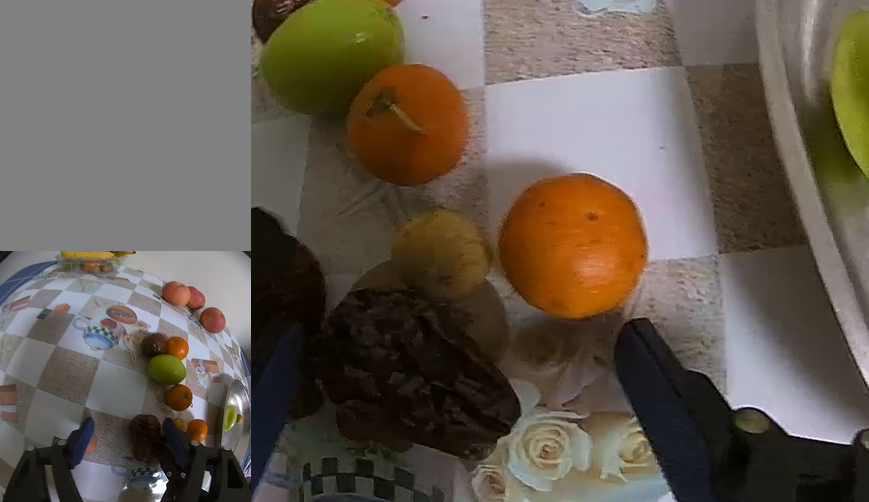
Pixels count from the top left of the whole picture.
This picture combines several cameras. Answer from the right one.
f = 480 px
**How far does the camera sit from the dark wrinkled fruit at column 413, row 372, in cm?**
10.6 cm

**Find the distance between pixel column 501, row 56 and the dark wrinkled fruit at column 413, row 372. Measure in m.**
0.105 m

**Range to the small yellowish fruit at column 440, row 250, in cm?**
12.1 cm

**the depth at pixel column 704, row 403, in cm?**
8.6 cm

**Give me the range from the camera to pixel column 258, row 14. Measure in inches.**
5.3 in

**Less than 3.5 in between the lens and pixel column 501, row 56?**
nope

